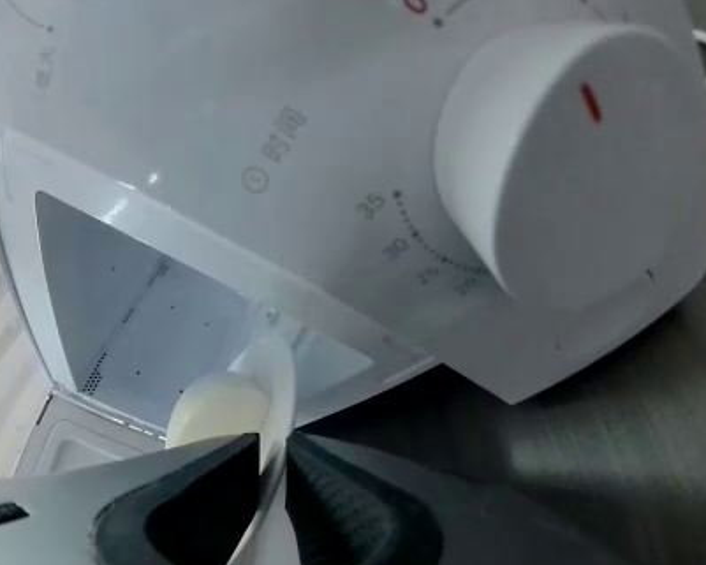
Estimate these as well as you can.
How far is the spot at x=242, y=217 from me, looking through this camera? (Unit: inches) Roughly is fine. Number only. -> 3
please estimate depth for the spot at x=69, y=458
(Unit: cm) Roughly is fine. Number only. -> 14
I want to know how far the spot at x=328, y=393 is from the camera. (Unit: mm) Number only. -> 165
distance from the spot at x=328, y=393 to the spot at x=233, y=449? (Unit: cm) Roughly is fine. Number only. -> 9
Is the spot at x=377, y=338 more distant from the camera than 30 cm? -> Nope
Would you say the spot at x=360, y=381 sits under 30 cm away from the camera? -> Yep
